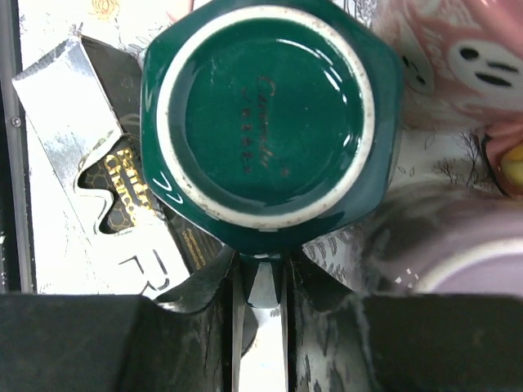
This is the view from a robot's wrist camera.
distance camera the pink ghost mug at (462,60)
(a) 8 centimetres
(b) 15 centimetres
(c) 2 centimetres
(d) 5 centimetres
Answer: (a) 8 centimetres
